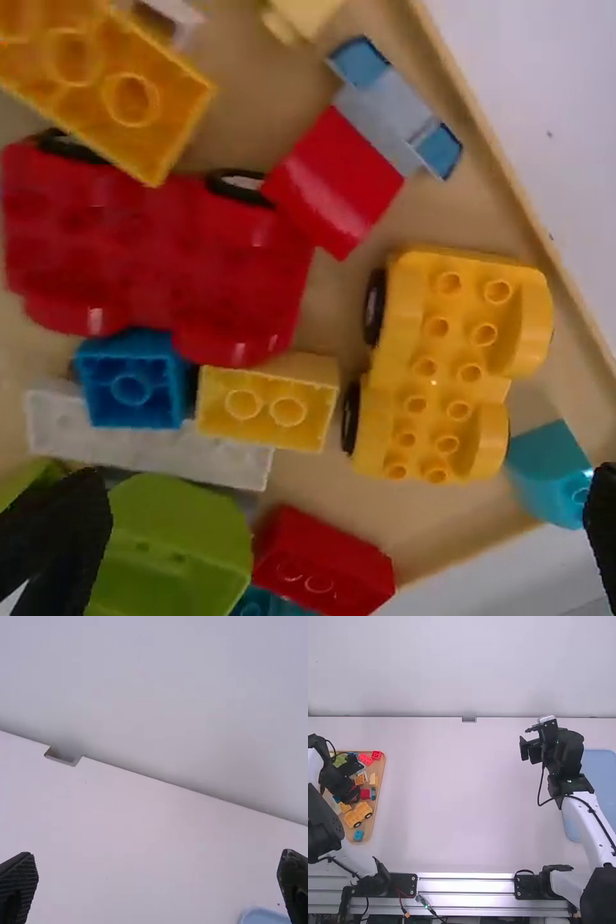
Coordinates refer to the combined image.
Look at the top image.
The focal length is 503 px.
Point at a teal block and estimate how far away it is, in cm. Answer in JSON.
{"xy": [548, 474], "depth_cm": 20.5}
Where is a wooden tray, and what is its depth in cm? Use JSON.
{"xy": [477, 192], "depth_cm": 17.6}
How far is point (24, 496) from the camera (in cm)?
21.1
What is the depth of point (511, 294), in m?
0.173
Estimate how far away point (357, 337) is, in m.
0.202
